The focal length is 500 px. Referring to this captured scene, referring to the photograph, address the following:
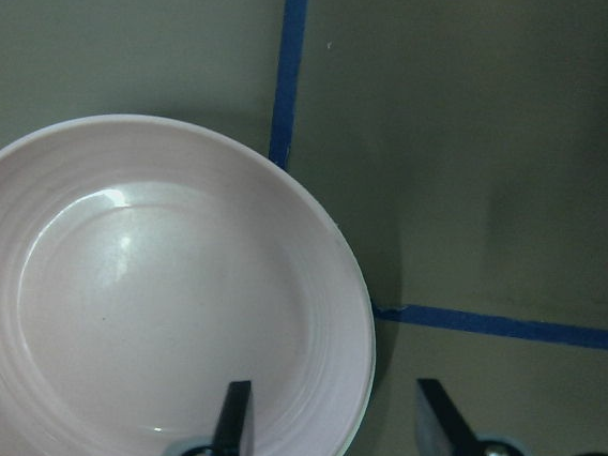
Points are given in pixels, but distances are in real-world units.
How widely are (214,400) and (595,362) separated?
0.20 m

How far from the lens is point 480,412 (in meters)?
0.26

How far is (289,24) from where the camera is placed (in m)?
0.23

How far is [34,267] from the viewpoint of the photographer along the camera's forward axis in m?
0.25

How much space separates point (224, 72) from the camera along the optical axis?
0.24 meters

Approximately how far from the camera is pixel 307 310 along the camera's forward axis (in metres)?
0.25

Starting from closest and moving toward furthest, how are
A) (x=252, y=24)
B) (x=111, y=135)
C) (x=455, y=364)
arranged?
(x=111, y=135)
(x=252, y=24)
(x=455, y=364)

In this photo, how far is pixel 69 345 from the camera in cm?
25.8

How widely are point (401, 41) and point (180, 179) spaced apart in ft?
0.40

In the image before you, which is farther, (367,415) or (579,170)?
(367,415)

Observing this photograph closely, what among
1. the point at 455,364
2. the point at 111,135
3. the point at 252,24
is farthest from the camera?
the point at 455,364

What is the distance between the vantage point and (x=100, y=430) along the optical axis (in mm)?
264

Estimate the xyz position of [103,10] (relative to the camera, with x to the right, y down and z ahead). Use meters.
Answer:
(-0.097, -0.105, 0.237)

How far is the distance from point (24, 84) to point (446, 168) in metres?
0.21

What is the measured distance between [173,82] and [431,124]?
0.13 metres

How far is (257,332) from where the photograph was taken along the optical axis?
25.2 cm

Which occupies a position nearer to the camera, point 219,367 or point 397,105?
point 397,105

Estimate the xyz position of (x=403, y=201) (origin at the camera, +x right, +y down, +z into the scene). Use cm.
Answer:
(4.8, -1.3, 24.3)

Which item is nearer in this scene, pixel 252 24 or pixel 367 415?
pixel 252 24

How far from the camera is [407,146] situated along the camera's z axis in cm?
23.9

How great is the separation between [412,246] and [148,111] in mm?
147

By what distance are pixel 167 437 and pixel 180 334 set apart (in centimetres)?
5.8

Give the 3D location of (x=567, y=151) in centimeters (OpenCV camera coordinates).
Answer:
(12.4, -3.6, 23.5)
